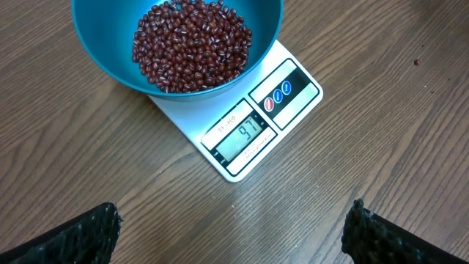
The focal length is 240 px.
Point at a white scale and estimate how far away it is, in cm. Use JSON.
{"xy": [235, 124], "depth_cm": 25.7}
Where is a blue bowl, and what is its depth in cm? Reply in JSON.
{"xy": [106, 18], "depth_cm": 21.4}
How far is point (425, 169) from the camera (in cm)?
28.3
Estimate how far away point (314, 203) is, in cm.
26.6
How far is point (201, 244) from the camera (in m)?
0.249
